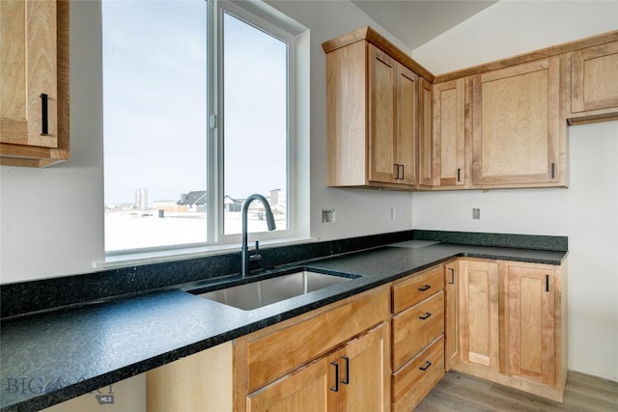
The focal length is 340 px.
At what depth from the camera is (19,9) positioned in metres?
0.89

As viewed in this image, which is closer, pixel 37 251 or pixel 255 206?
pixel 37 251

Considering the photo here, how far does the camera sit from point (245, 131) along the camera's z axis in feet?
6.76

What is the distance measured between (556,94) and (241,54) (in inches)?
87.7

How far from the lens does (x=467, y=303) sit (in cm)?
253

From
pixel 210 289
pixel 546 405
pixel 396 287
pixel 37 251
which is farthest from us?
pixel 546 405

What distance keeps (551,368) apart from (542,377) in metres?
0.09

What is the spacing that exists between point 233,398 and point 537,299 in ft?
7.01

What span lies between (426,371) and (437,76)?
2349 millimetres

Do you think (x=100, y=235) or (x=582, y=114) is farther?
(x=582, y=114)

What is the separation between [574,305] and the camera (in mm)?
2643

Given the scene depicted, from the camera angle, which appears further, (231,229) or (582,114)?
(582,114)

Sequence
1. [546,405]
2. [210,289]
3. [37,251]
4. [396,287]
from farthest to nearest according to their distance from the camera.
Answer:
[546,405] > [396,287] > [210,289] > [37,251]

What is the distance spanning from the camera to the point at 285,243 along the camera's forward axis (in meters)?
2.09

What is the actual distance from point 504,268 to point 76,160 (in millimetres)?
2566

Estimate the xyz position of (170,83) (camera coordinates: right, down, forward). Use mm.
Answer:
(-695, -615, 1709)

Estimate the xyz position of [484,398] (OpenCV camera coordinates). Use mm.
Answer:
(1152, 1270, 2240)

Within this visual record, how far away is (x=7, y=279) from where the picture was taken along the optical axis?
111 centimetres

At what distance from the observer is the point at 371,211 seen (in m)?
2.85

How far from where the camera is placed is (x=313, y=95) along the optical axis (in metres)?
2.30

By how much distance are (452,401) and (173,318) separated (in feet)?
6.47

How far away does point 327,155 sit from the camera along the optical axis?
2393mm

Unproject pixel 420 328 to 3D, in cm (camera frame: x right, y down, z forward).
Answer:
(69, 75, 209)
